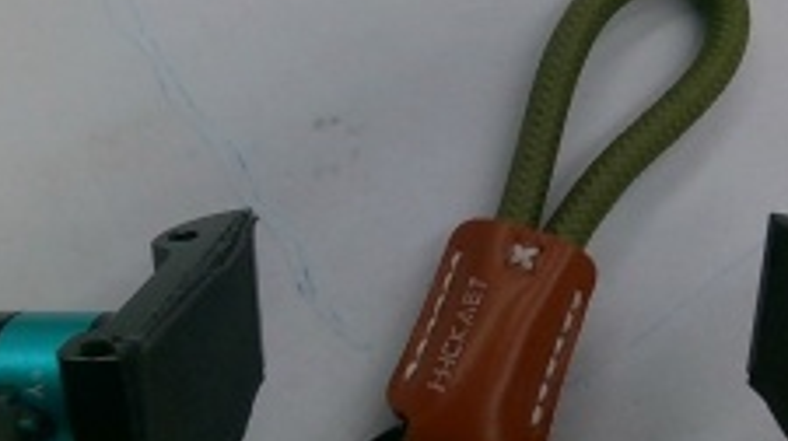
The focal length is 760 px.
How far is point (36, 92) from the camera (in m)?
0.135
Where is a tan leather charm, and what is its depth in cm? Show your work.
Position in the image: (481, 365)
Opposite edges: (417, 325), (559, 385)
Size in the image = √((559 - 417)² + (385 - 325)²) = 154 px
Physical size ≈ 2.2 cm
Depth = focal length · physical size / size in the image = 760 · 2.2 / 154 = 10.9 cm
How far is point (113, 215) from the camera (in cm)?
12.9
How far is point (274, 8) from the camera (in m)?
0.141
